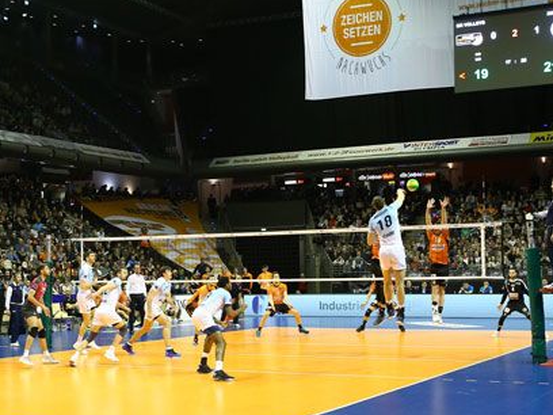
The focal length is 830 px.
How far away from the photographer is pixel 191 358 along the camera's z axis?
585 inches

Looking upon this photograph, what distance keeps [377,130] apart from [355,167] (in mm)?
2006

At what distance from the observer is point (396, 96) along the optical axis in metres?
39.4

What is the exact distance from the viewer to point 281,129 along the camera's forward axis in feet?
138

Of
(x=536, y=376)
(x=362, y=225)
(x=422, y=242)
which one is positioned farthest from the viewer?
(x=362, y=225)

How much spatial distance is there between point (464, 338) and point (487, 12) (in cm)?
877

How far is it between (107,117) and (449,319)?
2267 centimetres

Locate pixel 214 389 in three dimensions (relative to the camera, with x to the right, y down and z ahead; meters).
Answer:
(-0.79, 2.35, 10.67)

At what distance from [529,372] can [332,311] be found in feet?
57.6

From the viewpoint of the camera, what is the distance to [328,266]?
32.7 meters

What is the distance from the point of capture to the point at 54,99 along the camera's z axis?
3940 centimetres

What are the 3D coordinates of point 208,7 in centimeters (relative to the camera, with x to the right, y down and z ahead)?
(-320, -934, 3901)

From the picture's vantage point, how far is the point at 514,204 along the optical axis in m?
37.5

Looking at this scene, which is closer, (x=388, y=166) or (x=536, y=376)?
(x=536, y=376)

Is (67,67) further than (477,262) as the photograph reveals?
Yes

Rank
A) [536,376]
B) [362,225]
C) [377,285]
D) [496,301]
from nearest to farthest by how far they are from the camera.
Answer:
[536,376] < [377,285] < [496,301] < [362,225]

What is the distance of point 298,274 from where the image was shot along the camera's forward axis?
118 feet

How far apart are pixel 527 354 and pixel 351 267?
15.7m

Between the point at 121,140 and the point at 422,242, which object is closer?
the point at 422,242

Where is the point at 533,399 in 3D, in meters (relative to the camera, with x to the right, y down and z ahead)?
(2.87, 2.15, 9.49)

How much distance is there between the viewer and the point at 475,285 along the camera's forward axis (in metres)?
29.8

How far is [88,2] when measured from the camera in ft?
125

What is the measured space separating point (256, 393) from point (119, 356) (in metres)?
6.07
